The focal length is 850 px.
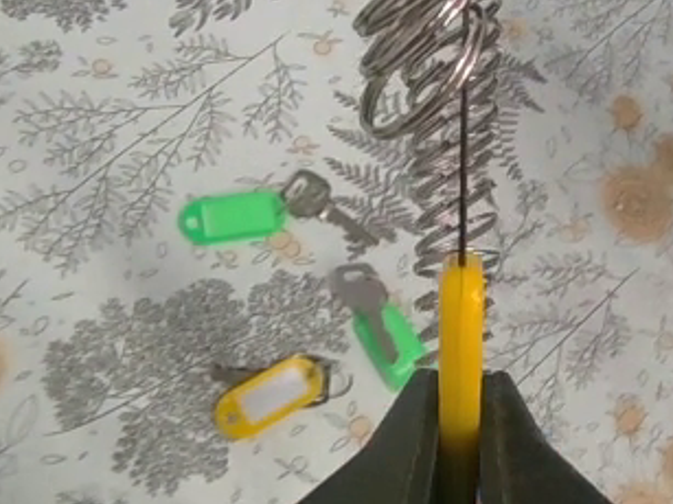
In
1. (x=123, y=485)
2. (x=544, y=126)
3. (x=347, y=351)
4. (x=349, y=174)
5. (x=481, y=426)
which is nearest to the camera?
(x=481, y=426)

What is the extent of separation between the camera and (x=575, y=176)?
17.65 inches

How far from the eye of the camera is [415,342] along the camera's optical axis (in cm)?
39.6

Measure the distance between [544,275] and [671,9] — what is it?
19.9 cm

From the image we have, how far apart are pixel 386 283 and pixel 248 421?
9.1 cm

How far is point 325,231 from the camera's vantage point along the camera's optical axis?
41.7cm

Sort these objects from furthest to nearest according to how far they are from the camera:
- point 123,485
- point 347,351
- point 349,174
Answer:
point 349,174, point 347,351, point 123,485

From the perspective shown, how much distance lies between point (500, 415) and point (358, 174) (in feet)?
1.053

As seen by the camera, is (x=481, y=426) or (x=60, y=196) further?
(x=60, y=196)

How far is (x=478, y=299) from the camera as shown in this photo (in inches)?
4.22

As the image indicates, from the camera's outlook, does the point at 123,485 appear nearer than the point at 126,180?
Yes

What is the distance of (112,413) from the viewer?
376 mm

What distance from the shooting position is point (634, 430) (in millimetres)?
408

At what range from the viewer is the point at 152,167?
0.414 m

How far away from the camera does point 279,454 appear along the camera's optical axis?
0.380 meters

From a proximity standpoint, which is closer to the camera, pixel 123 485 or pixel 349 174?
pixel 123 485

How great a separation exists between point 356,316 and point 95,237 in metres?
0.120

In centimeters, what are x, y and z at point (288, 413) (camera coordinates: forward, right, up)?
(38.4, -2.0, -7.1)

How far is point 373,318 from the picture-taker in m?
0.397

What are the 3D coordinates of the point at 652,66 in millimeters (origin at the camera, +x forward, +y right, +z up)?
(480, 184, 109)

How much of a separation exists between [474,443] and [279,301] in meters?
0.292

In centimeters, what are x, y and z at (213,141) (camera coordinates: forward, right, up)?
(42.3, -5.7, 5.3)
